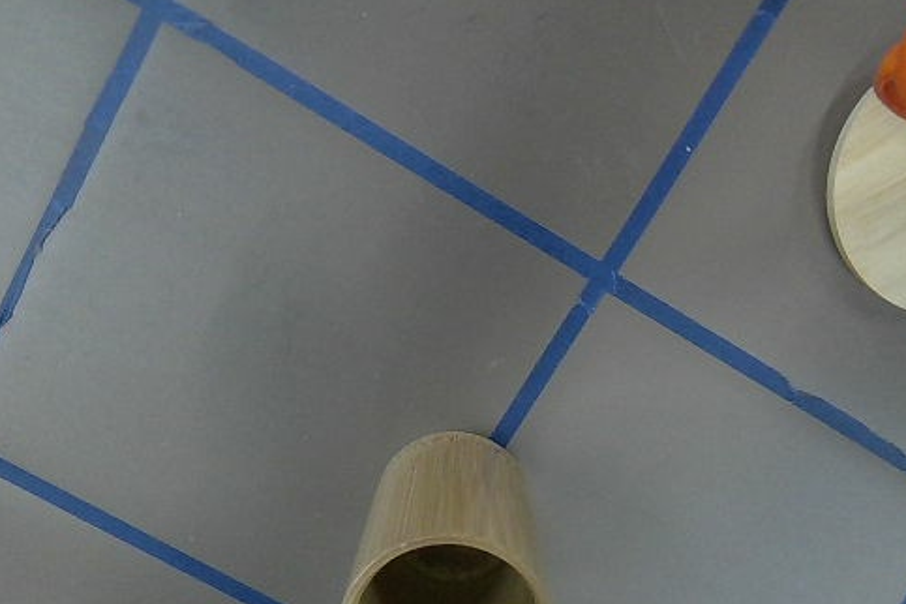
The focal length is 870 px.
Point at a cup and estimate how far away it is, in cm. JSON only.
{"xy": [445, 593], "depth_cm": 43.3}
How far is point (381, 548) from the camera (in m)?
0.324
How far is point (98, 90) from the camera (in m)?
0.397
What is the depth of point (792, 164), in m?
0.405
